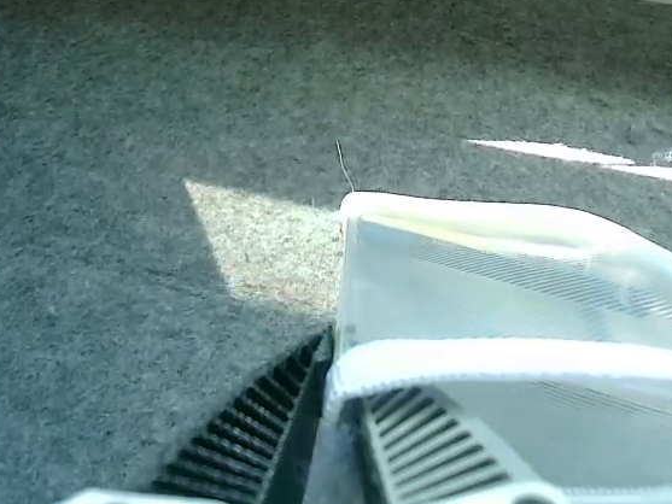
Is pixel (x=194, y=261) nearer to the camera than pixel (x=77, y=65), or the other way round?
Pixel (x=194, y=261).
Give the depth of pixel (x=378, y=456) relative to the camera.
9.5 cm.
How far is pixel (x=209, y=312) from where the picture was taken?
27.4 cm.
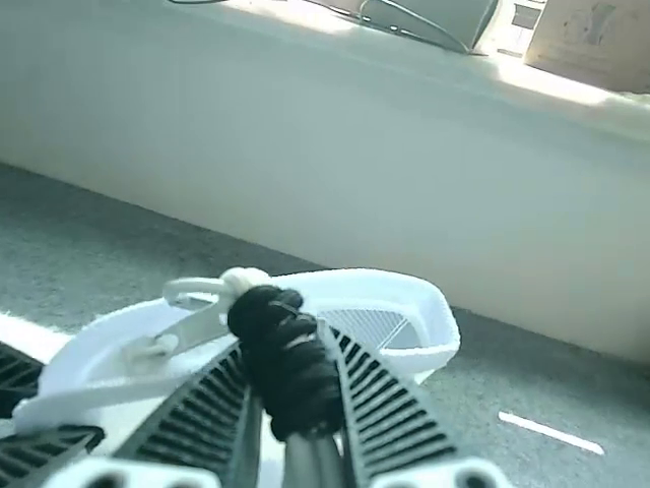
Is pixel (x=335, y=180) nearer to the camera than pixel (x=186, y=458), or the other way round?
Pixel (x=186, y=458).
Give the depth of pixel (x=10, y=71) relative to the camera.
54.6 cm.
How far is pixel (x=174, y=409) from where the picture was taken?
8.5 cm.
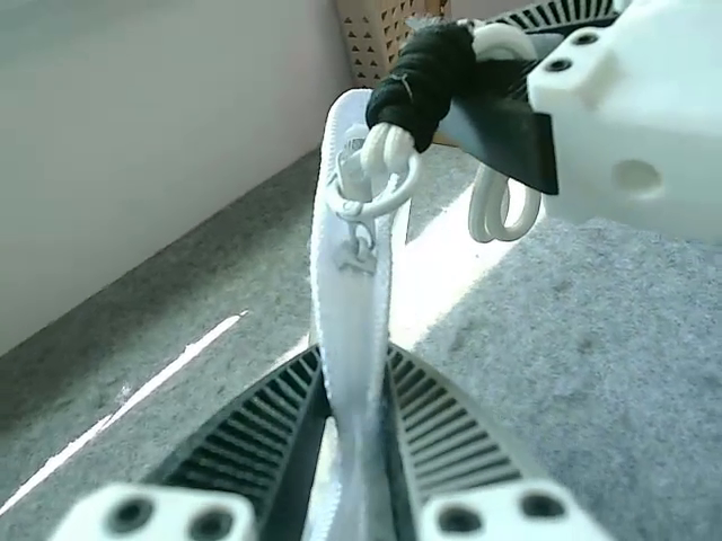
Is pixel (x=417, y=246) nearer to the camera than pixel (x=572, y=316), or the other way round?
Pixel (x=572, y=316).
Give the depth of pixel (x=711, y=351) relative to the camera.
30.0 cm.
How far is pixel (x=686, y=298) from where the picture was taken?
33.5 cm.
